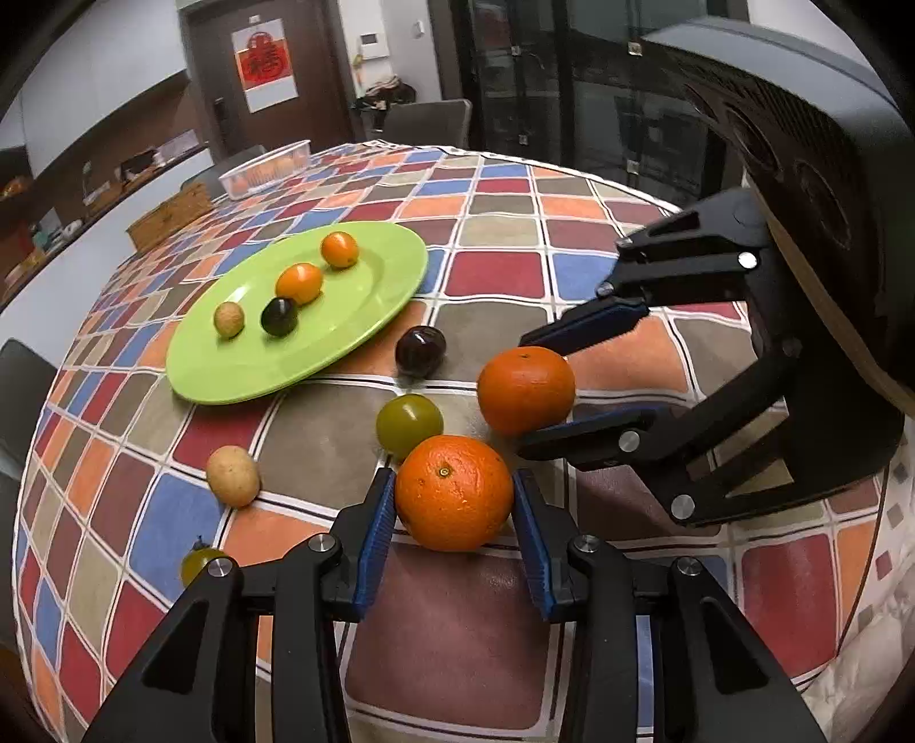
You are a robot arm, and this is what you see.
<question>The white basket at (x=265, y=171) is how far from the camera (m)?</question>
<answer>Approx. 0.618 meters</answer>
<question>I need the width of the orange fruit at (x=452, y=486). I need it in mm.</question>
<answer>Approx. 38 millimeters</answer>
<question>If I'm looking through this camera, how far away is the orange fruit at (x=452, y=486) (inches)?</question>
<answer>Approx. 4.0 inches</answer>
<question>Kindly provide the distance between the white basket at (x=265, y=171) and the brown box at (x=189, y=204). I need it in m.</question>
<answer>Approx. 0.260 meters</answer>
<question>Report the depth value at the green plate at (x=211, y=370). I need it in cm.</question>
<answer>Approx. 19.7 centimeters</answer>
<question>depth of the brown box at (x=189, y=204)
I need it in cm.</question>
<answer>Approx. 63.5 centimeters</answer>
